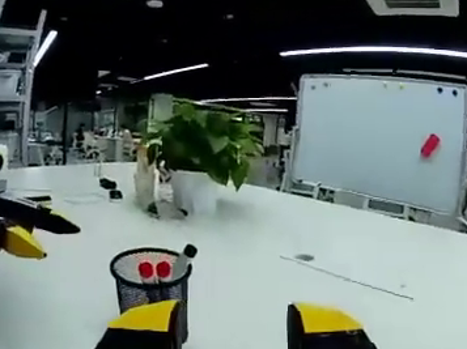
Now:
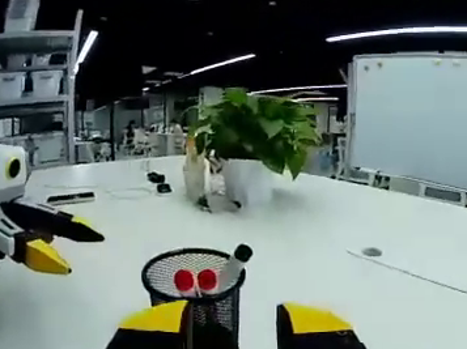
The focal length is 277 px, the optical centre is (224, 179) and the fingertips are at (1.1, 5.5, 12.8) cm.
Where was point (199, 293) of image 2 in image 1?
[157, 280]
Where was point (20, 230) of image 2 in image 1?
[1, 218]
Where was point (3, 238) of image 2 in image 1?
out of view
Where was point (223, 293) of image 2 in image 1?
[174, 281]
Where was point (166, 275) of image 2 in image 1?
[131, 266]
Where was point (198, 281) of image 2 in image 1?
[156, 271]
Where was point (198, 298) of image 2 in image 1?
[155, 284]
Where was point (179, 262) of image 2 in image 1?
[138, 258]
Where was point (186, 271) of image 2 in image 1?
[147, 263]
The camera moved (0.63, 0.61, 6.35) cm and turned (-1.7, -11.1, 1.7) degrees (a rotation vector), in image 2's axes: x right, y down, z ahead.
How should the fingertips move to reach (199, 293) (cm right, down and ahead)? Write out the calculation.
Same point in image 1: (157, 280)
Lens distortion: too large to triangulate
Depth by eye ≈ 19.1 cm
Right of the camera ≈ -1.8 cm
Down from the camera ≈ 8.4 cm
From the fingertips = (right, down, depth) - fingertips = (-1.8, 8.4, 19.1) - (1.1, 5.5, 12.8) = (-2.9, 2.9, 6.3) cm
Is that point where the fingertips would close? no
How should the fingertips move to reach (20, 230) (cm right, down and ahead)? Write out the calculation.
Same point in image 1: (1, 218)
Lens distortion: too large to triangulate
Depth by eye ≈ 23.1 cm
Right of the camera ≈ -21.7 cm
Down from the camera ≈ 5.4 cm
From the fingertips = (right, down, depth) - fingertips = (-21.7, 5.4, 23.1) - (1.1, 5.5, 12.8) = (-22.8, -0.1, 10.3) cm
Is that point where the fingertips would close? no
